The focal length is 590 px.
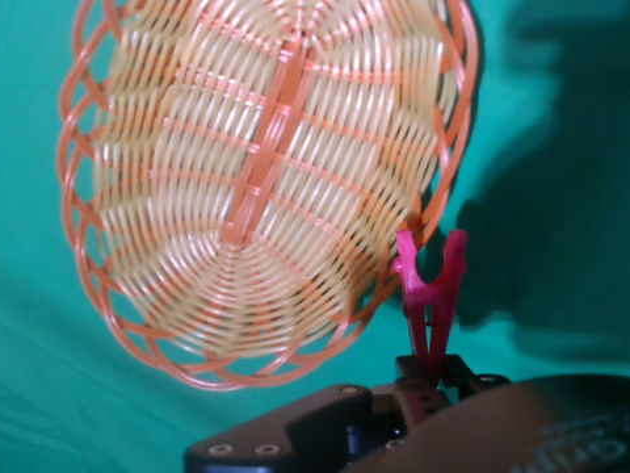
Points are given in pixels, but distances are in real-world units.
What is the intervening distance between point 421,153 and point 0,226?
0.232 m

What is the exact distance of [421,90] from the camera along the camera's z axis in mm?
212

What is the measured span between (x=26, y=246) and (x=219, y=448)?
248mm

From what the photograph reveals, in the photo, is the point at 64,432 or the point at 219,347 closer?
the point at 219,347

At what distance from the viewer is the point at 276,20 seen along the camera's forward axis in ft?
0.746

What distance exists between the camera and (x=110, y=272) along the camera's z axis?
0.273 meters

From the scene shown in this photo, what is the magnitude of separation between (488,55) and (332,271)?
10.9 centimetres

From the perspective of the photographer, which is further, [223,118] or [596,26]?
[223,118]

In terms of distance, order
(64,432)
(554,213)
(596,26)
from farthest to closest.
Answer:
(64,432) > (554,213) > (596,26)

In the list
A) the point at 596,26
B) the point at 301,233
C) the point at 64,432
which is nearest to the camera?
the point at 596,26

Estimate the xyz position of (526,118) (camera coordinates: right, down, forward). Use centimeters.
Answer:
(8.2, -4.5, 22.8)

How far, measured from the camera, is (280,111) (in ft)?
0.802

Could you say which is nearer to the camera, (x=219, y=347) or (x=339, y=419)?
(x=339, y=419)

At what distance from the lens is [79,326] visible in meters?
0.339

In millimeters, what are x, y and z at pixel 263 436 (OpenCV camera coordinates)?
(-11, 41, 123)

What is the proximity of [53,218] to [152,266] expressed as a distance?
0.231 ft

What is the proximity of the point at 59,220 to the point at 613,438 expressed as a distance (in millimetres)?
287

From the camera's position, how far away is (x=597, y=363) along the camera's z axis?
0.264 metres

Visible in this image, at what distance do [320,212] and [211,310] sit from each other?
0.075 meters

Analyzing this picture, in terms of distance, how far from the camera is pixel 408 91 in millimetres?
220

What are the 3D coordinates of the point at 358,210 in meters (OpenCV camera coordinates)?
(0.019, -0.011, 0.251)

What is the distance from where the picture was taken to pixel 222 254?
10.97 inches

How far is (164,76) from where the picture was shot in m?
0.245
